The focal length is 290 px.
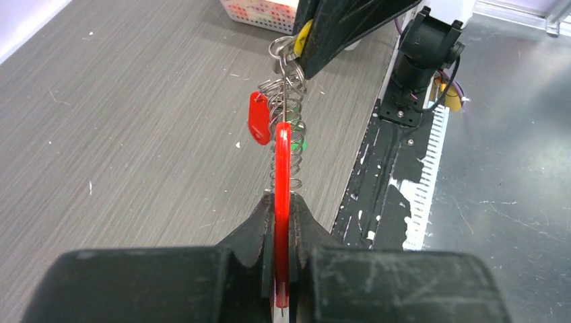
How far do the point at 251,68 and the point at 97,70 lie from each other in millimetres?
300

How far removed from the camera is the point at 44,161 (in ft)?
1.56

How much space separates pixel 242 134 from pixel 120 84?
0.26m

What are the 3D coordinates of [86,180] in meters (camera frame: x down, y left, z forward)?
(0.027, 0.318, 0.462)

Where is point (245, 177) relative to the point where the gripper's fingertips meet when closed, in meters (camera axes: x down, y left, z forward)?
(0.004, 0.061, 0.317)

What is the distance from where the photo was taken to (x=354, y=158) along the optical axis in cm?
48.2

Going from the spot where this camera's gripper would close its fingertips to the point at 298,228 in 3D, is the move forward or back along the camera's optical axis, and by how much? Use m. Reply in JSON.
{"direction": "back", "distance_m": 0.056}

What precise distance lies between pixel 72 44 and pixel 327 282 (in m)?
0.75

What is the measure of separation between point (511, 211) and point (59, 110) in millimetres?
778

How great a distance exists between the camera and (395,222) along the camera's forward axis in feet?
1.42

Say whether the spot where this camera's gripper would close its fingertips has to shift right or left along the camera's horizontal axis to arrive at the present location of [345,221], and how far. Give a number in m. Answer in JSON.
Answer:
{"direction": "right", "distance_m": 0.092}

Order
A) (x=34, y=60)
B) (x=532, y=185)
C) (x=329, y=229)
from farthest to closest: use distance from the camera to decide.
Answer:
(x=34, y=60) > (x=532, y=185) > (x=329, y=229)

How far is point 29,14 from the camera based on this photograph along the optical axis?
0.60m

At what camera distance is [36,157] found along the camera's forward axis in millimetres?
478

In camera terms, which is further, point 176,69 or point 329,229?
point 176,69

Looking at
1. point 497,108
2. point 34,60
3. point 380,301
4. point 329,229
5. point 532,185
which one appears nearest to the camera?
point 380,301

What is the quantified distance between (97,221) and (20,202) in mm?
130

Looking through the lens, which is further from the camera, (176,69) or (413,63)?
(176,69)

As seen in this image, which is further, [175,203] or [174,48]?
[174,48]

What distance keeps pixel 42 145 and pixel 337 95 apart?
1.705ft

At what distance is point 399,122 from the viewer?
50.5 centimetres

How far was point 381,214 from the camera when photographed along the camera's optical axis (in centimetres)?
43.9

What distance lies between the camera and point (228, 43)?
593 mm

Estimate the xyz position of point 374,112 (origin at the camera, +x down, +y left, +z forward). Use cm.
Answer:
(-9.1, -16.1, 52.2)

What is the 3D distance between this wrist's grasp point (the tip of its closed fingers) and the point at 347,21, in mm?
98

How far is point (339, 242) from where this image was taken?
421 millimetres

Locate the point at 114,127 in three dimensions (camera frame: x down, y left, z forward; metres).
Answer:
(-0.063, 0.298, 0.505)
